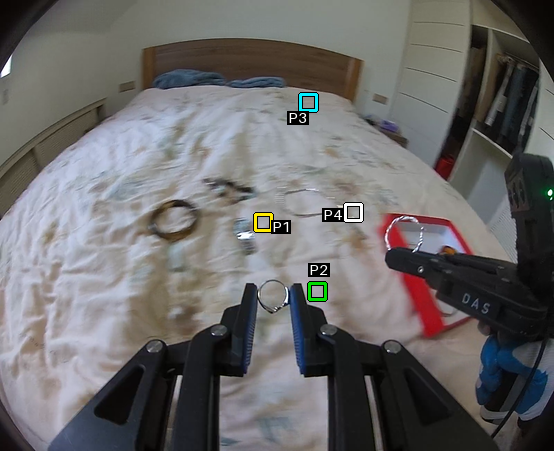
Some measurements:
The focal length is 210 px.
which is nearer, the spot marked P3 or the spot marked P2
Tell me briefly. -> the spot marked P2
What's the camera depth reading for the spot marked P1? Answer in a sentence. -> It's 32.5cm away.
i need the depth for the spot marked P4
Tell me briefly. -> About 36.9cm.
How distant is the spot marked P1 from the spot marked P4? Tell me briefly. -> Around 16.8cm, point to point.
